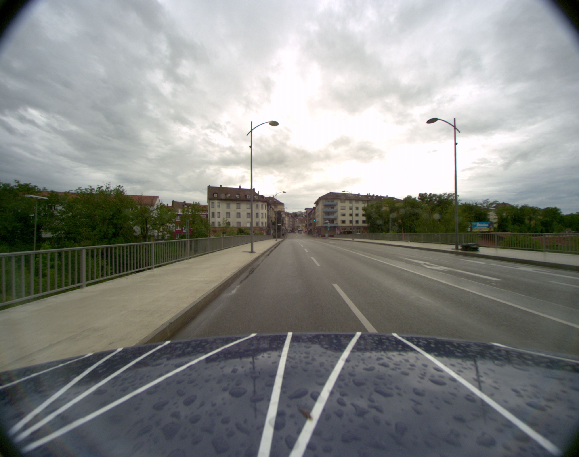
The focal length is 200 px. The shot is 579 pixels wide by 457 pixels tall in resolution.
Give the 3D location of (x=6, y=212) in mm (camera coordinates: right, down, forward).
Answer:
(-47104, -3059, 33745)

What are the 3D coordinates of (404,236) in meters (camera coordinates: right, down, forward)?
(13.36, 0.69, 23.85)

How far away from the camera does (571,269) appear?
7.38 m

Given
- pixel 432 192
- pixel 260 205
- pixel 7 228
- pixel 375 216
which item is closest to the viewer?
pixel 7 228

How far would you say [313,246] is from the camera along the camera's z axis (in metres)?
20.4

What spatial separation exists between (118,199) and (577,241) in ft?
188

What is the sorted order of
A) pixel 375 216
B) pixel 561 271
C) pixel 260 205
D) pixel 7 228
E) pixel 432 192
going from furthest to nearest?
pixel 432 192 → pixel 260 205 → pixel 375 216 → pixel 7 228 → pixel 561 271

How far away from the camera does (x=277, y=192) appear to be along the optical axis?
35.7 meters

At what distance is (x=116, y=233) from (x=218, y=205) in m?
29.9

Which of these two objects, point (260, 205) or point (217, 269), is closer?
point (217, 269)

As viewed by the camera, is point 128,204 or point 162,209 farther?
point 162,209

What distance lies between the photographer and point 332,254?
42.6ft

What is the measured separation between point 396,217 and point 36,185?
9180 cm

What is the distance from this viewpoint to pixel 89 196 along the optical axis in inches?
1396

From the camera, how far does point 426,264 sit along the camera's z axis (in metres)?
9.01

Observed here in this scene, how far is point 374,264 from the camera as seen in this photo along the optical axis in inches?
359

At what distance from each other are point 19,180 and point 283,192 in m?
45.2

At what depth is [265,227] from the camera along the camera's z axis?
237 ft

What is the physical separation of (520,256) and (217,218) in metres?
66.1

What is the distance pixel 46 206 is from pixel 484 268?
196 feet

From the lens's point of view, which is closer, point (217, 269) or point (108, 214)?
point (217, 269)

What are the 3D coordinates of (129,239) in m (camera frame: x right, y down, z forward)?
(-34.50, 1.79, 43.48)

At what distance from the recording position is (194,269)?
26.6 feet
